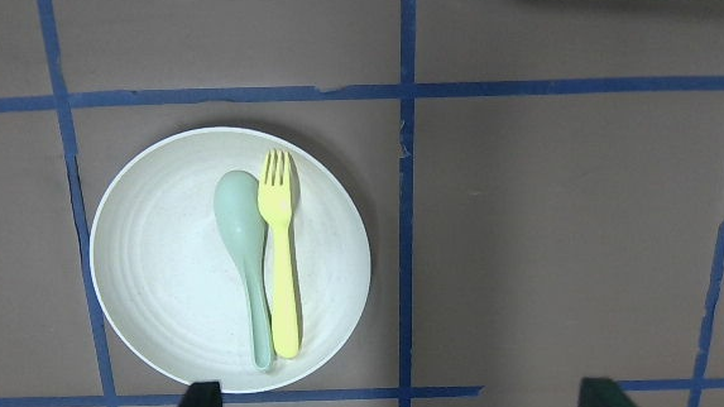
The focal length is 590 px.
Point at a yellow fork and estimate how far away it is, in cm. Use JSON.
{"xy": [274, 197], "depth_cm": 41.2}
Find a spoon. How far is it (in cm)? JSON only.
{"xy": [243, 229], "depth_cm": 42.3}
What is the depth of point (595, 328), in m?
0.469
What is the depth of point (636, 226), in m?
0.445
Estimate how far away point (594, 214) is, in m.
0.441
